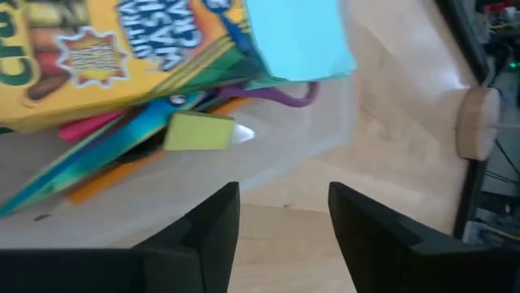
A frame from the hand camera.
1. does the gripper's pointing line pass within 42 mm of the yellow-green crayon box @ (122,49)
no
